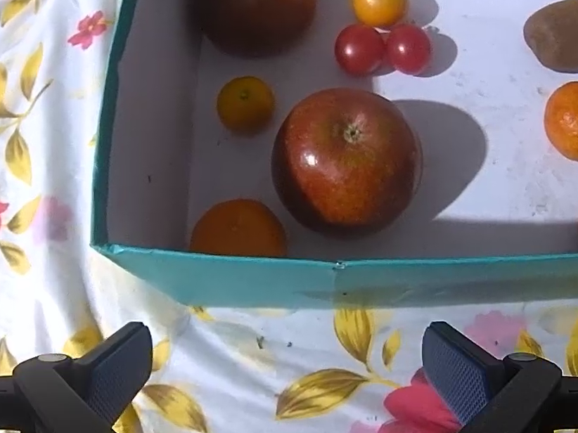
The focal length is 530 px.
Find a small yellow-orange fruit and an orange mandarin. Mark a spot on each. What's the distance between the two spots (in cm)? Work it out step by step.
Small yellow-orange fruit: pixel (245, 103), depth: about 26.6 cm
Orange mandarin: pixel (240, 226), depth: about 23.9 cm
Difference across the image: about 6.2 cm
Depth difference = 26.6 - 23.9 = 2.7 cm
Total distance = sqrt(difference across the image^2 + depth difference^2) = sqrt(6.2^2 + 2.7^2) = 6.8 cm
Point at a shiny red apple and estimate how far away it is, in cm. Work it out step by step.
Location: (346, 159)
Opposite edges: (331, 235), (360, 89)
Size in the image = sqrt((360 - 331)^2 + (235 - 89)^2) = 149 px
Actual size: about 6.7 cm
Distance from the camera = focal length * actual size / size in the image = 530 * 6.7 / 149 = 23.8 cm
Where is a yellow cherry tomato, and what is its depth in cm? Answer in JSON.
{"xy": [380, 2], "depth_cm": 28.6}
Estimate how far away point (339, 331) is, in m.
0.253
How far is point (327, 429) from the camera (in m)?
0.238
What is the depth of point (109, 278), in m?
0.270
